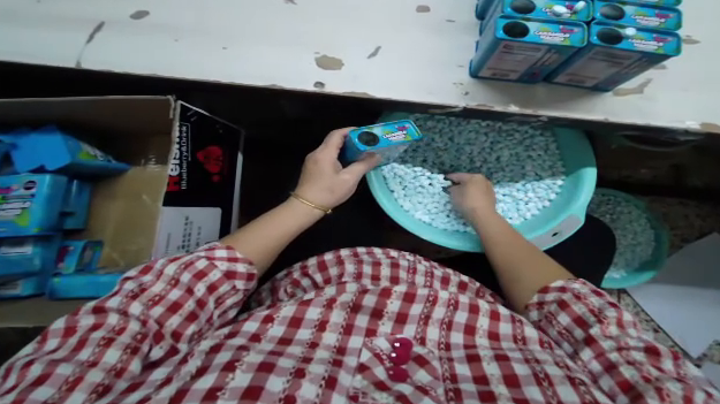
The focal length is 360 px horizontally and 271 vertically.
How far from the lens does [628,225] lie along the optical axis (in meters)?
0.911

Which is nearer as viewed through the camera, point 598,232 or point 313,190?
point 313,190

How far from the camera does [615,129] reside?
1.249 ft

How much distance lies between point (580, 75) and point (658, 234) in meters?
0.852

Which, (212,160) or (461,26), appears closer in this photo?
(461,26)

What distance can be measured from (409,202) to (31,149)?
20.23 inches

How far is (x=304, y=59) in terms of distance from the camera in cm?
38.3

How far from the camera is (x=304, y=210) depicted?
366mm

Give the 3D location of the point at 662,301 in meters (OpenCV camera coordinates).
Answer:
(0.825, 0.351, 1.021)

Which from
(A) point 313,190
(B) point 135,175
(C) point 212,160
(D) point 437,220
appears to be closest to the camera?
(A) point 313,190

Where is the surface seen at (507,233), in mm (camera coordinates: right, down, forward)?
(165, 45, 409)

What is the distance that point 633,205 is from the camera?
0.921m

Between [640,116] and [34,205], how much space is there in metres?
0.748

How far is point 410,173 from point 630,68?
31.7 centimetres

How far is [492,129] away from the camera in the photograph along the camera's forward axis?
0.524 m

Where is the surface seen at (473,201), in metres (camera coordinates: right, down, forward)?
(0.145, -0.002, 0.463)

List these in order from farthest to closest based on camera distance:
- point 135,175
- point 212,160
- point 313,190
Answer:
point 135,175, point 212,160, point 313,190

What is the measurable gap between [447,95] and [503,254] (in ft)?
0.763

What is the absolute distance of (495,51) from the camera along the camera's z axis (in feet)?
0.992

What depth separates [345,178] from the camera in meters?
0.378

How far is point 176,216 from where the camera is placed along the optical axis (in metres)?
0.421

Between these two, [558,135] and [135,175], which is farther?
[135,175]

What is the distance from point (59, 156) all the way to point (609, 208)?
1120 mm
